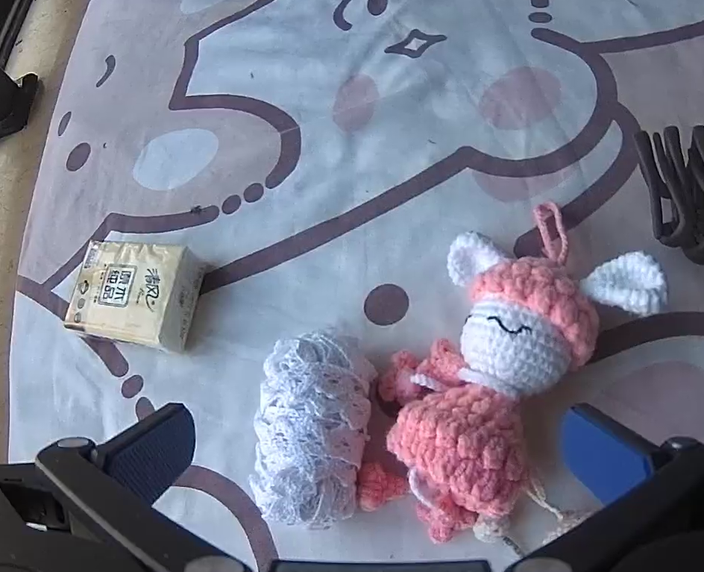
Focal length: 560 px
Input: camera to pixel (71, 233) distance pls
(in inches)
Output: The camera is 13.7 inches from pixel (71, 233).
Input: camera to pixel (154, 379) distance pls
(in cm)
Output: 28.6 centimeters.
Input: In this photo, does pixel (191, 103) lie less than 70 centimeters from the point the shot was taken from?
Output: yep
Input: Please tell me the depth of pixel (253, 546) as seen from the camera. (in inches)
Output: 9.4 inches, roughly.
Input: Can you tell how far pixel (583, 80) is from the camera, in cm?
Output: It's roughly 28.4 centimeters from the lens.
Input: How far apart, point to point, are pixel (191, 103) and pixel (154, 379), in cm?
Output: I'd say 18.7 centimeters.
